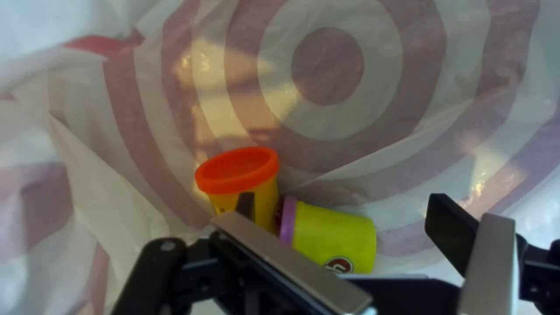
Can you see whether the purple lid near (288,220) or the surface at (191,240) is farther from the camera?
The surface at (191,240), I'd say.
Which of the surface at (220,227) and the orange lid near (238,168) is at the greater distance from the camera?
the orange lid near (238,168)
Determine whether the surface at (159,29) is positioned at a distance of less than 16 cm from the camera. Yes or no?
no
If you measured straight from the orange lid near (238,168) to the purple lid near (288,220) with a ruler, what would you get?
Roughly 4.6 cm in a straight line.
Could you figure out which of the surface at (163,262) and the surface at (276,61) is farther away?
the surface at (276,61)
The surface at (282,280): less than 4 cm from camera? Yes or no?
no
